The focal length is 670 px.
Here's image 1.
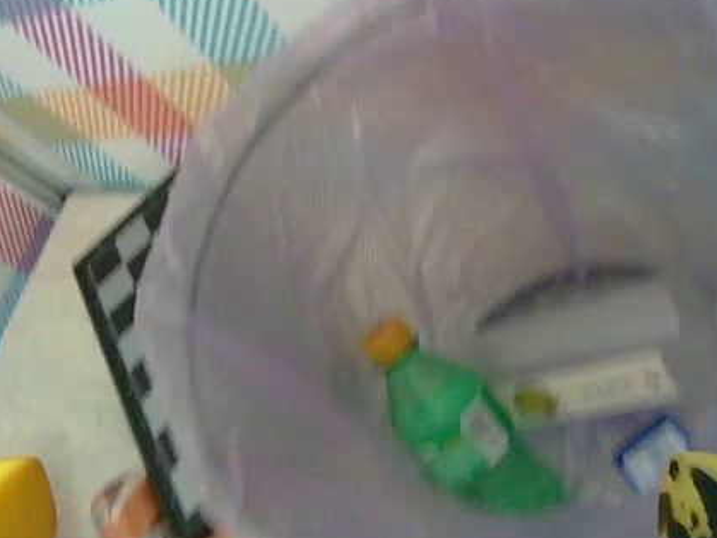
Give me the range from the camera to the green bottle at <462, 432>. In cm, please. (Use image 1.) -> 38.2 cm
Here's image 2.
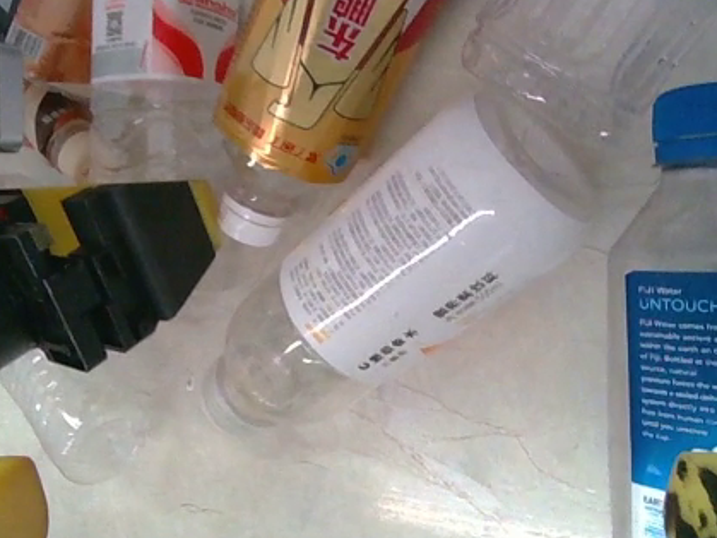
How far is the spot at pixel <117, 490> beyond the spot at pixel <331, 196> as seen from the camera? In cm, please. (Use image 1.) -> 19.0 cm
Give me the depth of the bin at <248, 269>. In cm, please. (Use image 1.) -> 31.7 cm
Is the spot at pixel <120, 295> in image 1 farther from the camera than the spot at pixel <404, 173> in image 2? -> yes
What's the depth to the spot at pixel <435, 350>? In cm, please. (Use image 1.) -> 44.8 cm
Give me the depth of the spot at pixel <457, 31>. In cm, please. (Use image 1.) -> 30.5 cm
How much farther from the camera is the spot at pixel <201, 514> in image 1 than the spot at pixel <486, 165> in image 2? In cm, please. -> 32.0 cm
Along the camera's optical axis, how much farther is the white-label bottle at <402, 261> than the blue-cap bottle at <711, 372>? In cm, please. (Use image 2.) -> 3.8 cm
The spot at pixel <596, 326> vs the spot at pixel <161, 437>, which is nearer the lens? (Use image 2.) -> the spot at pixel <596, 326>
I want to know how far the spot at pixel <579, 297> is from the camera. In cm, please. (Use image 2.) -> 25.5 cm
